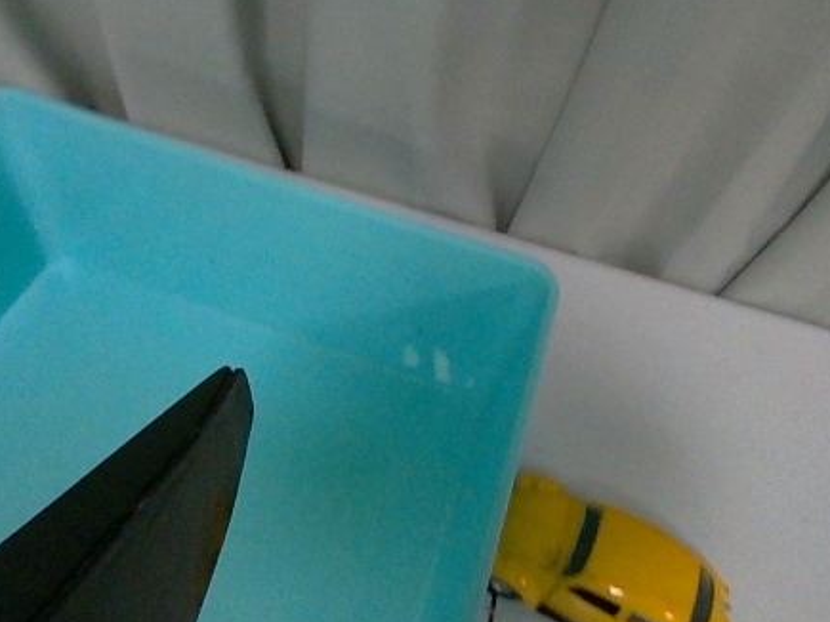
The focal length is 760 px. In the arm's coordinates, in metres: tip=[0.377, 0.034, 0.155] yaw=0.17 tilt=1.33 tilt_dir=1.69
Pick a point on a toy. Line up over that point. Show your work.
Toy: at (615, 577)
Where the gripper would land: below the image
Error right in the image ≈ 0.090 m
Error up in the image ≈ 0.053 m
Image right, in the arm's axes = (cos(yaw), sin(yaw)) = (cos(0.17), sin(0.17)) = (0.986, 0.169)
Image up, in the arm's axes = (-sin(yaw), cos(yaw)) = (-0.169, 0.986)
Move = error right × image right + error up × image up = 0.090 × (0.986, 0.169) + 0.053 × (-0.169, 0.986) = (0.080, 0.067) m
Goal = tip + move = (0.377, 0.034) + (0.080, 0.067) = (0.457, 0.101) m
Distance to move = √(0.080² + 0.067²) = 0.104 m
Lined up already (within 0.02 m)? 0.104 ≥ 0.02, so no
